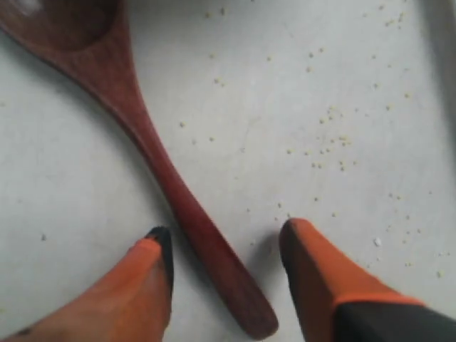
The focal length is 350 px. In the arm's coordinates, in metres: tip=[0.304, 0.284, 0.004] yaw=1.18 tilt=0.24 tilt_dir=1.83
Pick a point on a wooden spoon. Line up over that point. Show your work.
Wooden spoon: pixel (80, 35)
Where the gripper would land: (226, 243)
Offset right in the picture ~ -0.047 m
Offset up in the picture ~ 0.069 m
Picture right, in the arm's axes = (cos(yaw), sin(yaw)) = (cos(1.18), sin(1.18)) = (0.381, 0.925)
Picture up, in the arm's axes = (-sin(yaw), cos(yaw)) = (-0.925, 0.381)
Move = offset right * picture right + offset up * picture up = -0.047 * (0.381, 0.925) + 0.069 * (-0.925, 0.381) = (-0.082, -0.017) m
Goal = tip + move = (0.304, 0.284) + (-0.082, -0.017) = (0.222, 0.267) m
Length of the move = sqrt((-0.082)**2 + (-0.017)**2) = 0.084 m
Already lined up (within 0.02 m)? 0.084 >= 0.02, so no
